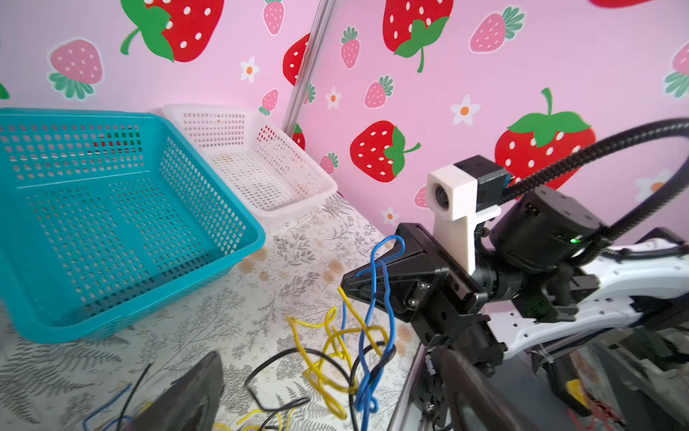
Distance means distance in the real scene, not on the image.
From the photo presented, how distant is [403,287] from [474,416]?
153 mm

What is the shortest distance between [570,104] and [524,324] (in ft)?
1.405

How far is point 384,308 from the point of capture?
0.221m

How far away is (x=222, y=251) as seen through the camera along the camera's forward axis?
442 mm

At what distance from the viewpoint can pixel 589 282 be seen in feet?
0.869

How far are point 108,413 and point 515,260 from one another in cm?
45.5

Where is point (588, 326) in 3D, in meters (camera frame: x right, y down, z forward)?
(0.403, 0.147, 0.380)

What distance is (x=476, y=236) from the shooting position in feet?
0.727

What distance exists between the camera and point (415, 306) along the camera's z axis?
22.3 cm

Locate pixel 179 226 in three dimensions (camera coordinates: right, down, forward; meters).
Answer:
(-0.291, -0.001, 0.452)

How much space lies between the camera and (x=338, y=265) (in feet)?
1.890

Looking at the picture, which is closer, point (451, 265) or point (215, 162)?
point (451, 265)

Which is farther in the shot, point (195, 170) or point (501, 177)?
point (195, 170)

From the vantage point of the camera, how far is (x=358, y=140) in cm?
77.1

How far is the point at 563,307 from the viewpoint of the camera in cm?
25.0

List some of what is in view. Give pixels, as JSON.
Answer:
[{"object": "raised strands", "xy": [369, 335]}]

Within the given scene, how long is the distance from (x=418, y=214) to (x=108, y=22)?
0.774 m

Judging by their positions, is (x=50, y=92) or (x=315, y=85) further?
(x=315, y=85)
